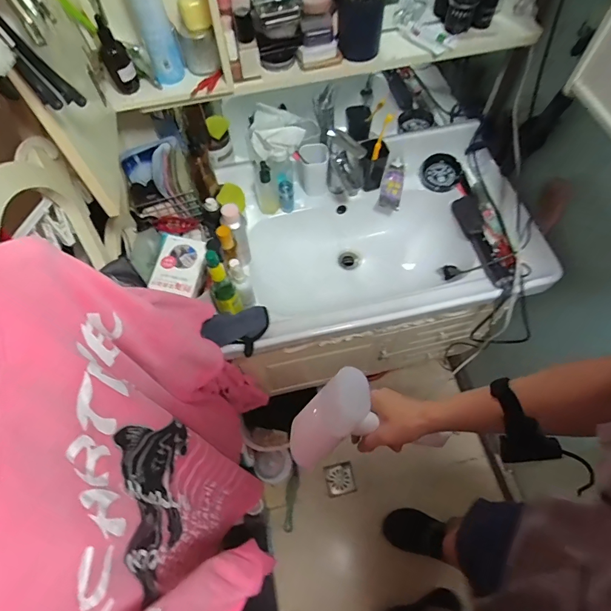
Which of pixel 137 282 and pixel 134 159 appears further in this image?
pixel 134 159

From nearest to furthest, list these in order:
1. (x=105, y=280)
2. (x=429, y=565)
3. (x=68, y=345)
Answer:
(x=68, y=345), (x=105, y=280), (x=429, y=565)

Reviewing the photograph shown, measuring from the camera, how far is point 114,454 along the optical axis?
46.7 centimetres

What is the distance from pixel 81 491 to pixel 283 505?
3.865 ft

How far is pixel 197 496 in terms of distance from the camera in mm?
737

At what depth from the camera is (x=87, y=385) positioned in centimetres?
41.5

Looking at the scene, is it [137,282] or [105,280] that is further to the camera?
[137,282]

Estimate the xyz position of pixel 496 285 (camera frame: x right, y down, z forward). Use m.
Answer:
(0.431, -0.045, 0.904)

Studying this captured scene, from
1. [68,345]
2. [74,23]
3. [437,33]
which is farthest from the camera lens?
[437,33]

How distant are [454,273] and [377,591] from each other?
43.04 inches

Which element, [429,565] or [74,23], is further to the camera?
[429,565]

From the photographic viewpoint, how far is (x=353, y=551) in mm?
1387

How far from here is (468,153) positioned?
113.4cm

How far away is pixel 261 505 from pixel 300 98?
1.248m

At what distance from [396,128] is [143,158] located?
28.07 inches

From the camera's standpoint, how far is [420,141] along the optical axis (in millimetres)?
1120

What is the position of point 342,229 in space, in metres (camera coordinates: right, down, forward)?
(0.107, -0.217, 1.143)

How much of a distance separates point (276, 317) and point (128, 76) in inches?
20.69

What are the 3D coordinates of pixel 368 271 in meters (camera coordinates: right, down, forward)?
(0.174, -0.094, 1.101)

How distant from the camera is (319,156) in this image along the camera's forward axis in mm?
1044

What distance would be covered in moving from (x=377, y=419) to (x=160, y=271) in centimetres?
48.7

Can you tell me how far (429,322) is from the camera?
101.5 cm

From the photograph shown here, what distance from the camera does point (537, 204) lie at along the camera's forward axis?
1006 millimetres
